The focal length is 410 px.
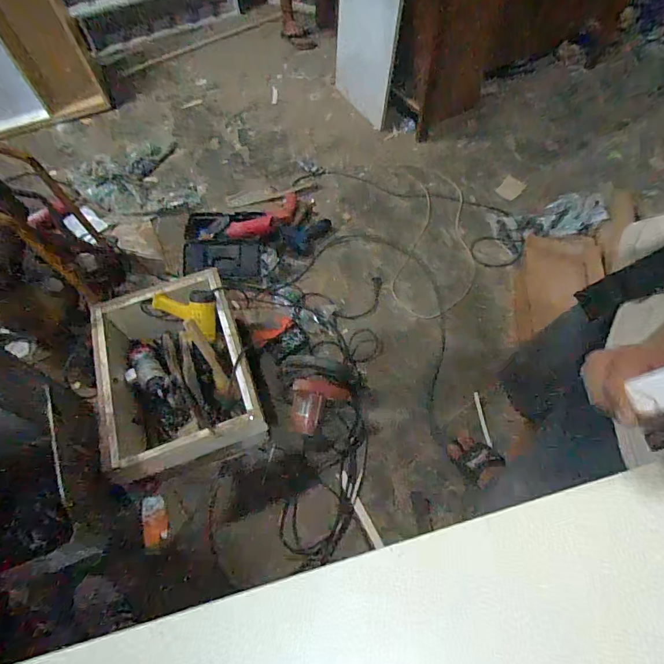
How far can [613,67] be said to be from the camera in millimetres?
2008

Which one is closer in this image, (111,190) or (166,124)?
(111,190)

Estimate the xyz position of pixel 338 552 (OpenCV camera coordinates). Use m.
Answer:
(0.016, 0.568, 1.050)

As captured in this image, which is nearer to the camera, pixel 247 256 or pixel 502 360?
pixel 502 360

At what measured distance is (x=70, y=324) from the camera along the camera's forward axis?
1.37 metres

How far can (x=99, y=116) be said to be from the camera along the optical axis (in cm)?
206.8

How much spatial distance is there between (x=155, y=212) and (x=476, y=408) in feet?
4.79

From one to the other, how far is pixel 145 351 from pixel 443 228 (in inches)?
47.82

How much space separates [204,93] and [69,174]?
0.79 metres

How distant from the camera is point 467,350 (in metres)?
1.35

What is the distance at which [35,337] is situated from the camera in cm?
131.3

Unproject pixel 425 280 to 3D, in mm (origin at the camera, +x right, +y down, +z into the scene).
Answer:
(355, -194, 1544)

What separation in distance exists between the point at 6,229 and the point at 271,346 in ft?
2.84

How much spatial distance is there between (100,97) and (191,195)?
0.85m

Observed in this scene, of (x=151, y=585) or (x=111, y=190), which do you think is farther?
(x=111, y=190)

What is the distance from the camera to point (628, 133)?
1771mm

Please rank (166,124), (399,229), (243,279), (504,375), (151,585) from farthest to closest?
(166,124), (399,229), (243,279), (504,375), (151,585)

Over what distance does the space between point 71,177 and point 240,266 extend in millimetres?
937

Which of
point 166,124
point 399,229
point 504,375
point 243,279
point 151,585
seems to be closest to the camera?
point 151,585

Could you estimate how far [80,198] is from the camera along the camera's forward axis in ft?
5.66

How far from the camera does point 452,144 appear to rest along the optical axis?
188.7 centimetres

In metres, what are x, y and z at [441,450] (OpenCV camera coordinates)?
(0.313, 0.342, 1.169)

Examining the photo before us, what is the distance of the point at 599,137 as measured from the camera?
1.77m
